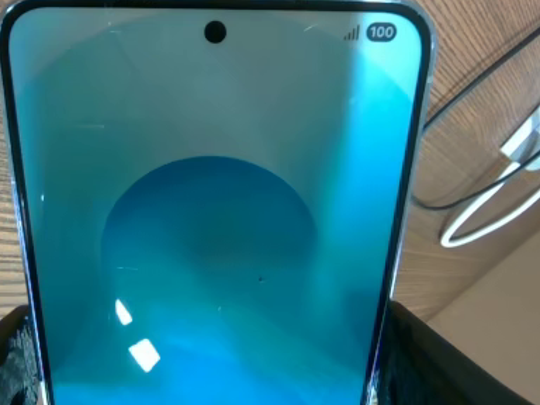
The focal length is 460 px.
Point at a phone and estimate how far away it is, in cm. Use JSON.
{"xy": [213, 111], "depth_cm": 7.5}
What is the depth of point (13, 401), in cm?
7.8
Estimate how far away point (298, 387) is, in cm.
9.3
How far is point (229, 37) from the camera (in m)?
0.072
